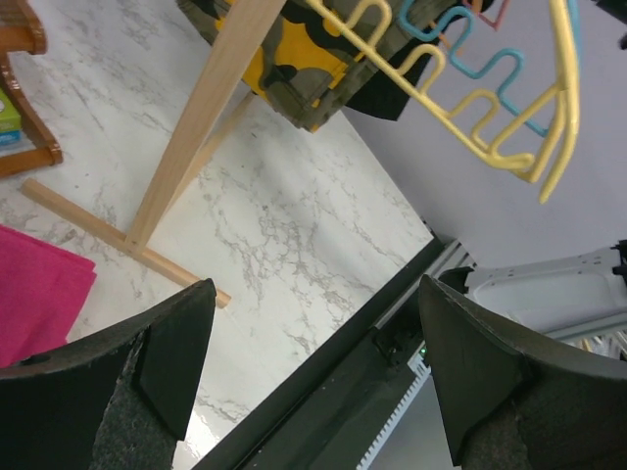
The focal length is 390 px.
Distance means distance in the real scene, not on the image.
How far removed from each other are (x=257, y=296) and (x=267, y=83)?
29.4 centimetres

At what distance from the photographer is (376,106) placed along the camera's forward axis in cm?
60.7

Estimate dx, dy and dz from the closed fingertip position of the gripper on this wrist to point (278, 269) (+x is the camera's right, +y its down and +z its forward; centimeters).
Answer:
(-6.0, 3.3, 44.6)

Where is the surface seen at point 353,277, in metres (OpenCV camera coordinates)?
(0.060, 0.072, 0.675)

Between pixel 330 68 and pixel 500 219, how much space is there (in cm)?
55.4

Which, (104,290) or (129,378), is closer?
(129,378)

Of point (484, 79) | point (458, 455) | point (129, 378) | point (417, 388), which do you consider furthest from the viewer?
point (484, 79)

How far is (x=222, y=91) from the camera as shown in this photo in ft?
0.894

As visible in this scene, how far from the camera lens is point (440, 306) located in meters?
0.120

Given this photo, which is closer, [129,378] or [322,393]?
[129,378]

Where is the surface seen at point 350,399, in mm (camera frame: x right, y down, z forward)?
(46, 237, 559)

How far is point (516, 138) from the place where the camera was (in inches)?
29.53

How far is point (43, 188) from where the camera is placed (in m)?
0.438

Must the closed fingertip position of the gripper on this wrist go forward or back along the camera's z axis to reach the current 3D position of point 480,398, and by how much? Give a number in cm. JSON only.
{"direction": "back", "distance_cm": 5.9}

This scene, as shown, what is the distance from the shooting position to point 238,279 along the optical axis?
0.549 meters

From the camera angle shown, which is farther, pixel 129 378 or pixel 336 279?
pixel 336 279

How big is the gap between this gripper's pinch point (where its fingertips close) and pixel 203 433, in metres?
0.378

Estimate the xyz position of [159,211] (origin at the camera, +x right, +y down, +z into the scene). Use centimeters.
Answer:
(-16.6, -2.7, 39.9)

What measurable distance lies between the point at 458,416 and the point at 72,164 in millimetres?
542

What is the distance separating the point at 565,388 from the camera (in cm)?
5.9

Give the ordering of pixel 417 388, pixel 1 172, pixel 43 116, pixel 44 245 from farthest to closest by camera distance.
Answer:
pixel 417 388 > pixel 43 116 > pixel 1 172 > pixel 44 245

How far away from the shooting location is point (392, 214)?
818mm

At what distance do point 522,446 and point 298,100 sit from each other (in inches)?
19.21

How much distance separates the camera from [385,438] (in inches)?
22.18

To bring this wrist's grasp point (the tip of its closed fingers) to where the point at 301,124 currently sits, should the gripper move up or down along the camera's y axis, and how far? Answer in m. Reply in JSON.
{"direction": "up", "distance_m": 0.171}

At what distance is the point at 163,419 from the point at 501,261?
89.9 centimetres

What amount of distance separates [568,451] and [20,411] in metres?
0.085
